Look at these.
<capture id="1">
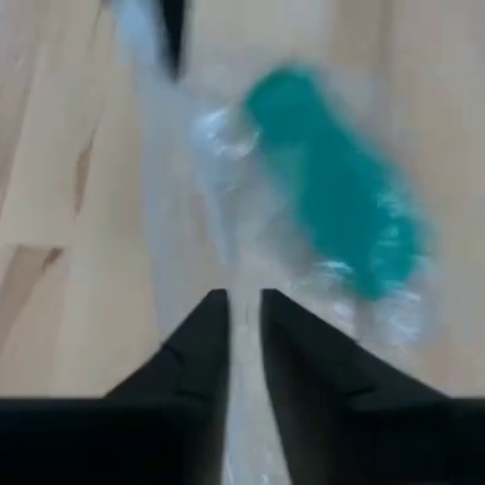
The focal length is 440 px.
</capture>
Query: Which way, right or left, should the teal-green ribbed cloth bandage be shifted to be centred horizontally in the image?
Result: left
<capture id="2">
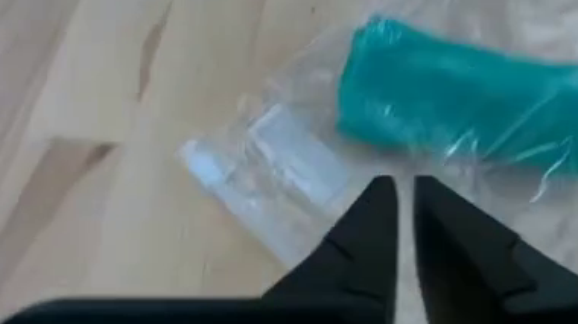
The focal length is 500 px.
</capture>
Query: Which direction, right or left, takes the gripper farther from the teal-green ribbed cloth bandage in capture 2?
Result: left
